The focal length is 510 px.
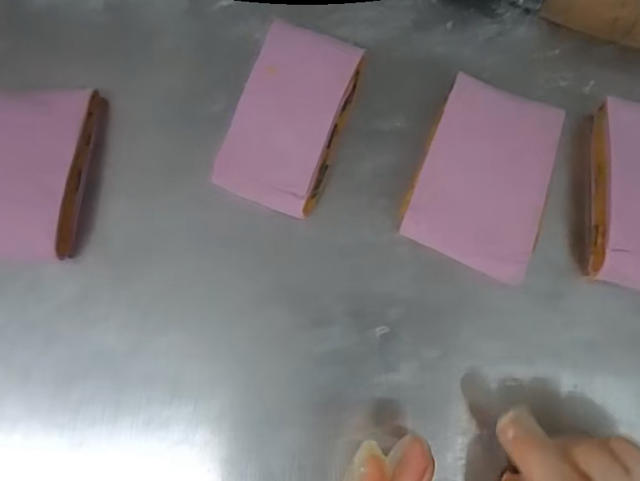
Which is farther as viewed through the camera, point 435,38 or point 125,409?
point 435,38

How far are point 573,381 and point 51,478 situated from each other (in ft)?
0.94

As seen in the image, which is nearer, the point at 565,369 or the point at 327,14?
the point at 565,369

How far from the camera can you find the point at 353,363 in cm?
28.7

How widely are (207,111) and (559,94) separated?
212mm

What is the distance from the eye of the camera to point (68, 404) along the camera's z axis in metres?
0.28

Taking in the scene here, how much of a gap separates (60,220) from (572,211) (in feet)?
0.97

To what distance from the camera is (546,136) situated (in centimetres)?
27.5

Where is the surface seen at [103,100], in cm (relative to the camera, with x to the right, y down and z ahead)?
(-13.0, -8.4, 30.8)

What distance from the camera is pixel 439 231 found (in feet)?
0.93

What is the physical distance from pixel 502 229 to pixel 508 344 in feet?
0.21

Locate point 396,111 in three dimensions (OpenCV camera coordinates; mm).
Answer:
(47, -78, 312)

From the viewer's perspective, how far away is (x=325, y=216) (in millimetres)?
297

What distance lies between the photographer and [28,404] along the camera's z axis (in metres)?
0.28

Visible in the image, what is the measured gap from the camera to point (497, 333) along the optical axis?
28.4 centimetres

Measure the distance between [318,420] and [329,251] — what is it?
94mm

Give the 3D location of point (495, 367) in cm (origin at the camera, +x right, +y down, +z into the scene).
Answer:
(9.7, 7.0, 28.1)

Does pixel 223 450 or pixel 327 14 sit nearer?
pixel 223 450

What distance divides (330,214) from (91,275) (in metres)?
0.14

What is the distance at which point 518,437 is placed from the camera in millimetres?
235

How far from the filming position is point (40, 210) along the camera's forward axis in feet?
0.90
